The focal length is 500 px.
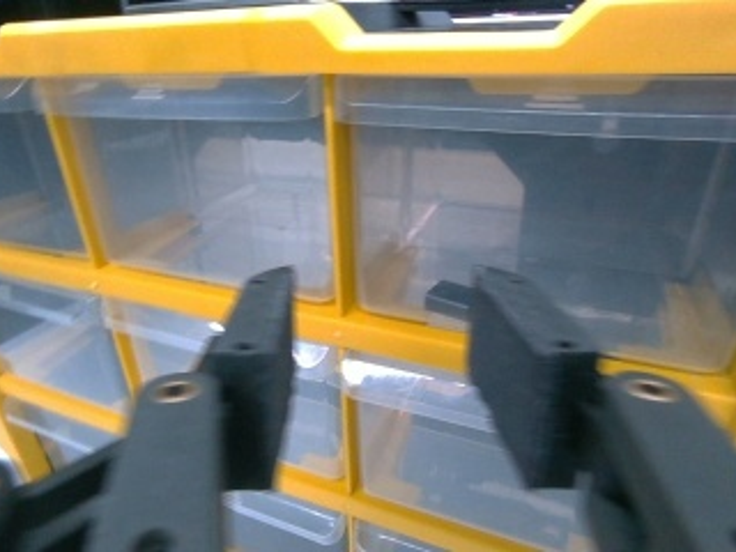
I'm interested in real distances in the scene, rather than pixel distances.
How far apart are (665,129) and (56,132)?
20.5cm

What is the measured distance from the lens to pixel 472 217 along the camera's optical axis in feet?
0.499

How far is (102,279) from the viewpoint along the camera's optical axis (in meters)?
0.218

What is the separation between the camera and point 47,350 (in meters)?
0.270

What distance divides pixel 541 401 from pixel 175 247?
16.6 cm

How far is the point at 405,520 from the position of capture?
0.214 meters

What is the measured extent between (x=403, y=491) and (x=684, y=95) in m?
0.176

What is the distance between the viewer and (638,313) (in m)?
0.146

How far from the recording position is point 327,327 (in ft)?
0.598

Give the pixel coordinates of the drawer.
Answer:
(580, 217)

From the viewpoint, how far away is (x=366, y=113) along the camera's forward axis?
13.8 centimetres

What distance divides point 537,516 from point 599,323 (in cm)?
9.0

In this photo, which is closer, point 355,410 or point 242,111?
point 242,111

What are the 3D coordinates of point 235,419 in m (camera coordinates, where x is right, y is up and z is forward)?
(-0.021, -0.023, 0.079)

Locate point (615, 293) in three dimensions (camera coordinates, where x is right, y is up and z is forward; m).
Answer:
(0.070, -0.005, 0.146)

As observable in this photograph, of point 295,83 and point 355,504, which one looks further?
point 355,504

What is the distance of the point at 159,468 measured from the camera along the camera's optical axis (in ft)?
0.182

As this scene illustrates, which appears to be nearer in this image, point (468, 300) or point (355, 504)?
point (468, 300)
